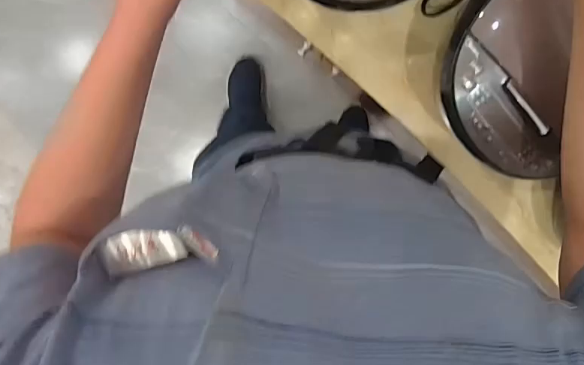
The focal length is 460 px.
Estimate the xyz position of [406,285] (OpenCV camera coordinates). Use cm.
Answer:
(6.5, 5.9, 25.4)

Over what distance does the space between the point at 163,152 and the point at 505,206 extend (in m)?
1.038

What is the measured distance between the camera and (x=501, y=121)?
432 millimetres

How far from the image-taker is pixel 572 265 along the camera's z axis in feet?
1.102

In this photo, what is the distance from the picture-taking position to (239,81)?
1.343 m

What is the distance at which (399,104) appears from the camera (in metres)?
0.607

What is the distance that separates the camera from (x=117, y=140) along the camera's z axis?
1.254 ft

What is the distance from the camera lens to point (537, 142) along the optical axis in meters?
0.435

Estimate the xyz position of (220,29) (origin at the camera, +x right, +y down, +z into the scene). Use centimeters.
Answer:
(-22.1, -47.1, 135.5)

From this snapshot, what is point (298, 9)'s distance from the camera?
588mm

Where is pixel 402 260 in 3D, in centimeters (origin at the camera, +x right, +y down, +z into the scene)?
(6.7, 4.7, 27.3)

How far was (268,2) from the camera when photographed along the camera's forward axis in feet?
1.932

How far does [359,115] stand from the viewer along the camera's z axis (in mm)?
1373
